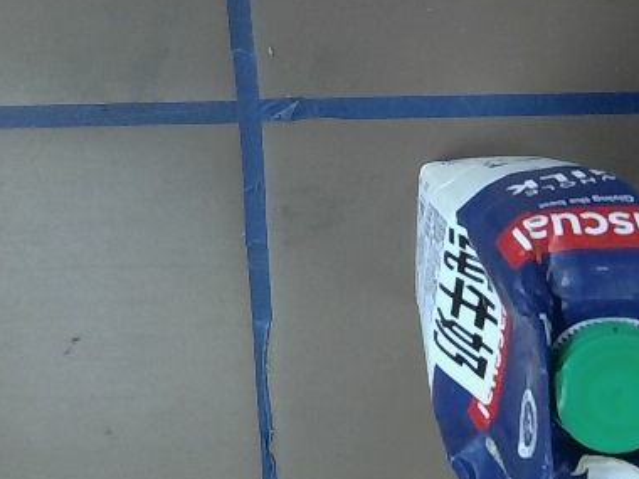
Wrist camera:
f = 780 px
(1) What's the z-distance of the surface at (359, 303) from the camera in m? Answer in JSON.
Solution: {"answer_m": 0.381}
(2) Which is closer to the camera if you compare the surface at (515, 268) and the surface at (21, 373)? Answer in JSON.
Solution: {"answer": "surface at (515, 268)"}
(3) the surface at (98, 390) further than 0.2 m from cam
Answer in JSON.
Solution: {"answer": true}
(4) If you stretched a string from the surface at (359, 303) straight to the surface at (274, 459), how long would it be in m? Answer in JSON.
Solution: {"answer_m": 0.097}
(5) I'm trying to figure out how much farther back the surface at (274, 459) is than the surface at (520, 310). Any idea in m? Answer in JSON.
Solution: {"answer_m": 0.222}
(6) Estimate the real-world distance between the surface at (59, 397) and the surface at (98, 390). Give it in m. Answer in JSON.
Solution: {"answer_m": 0.020}
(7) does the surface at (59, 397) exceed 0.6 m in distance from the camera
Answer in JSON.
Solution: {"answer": false}
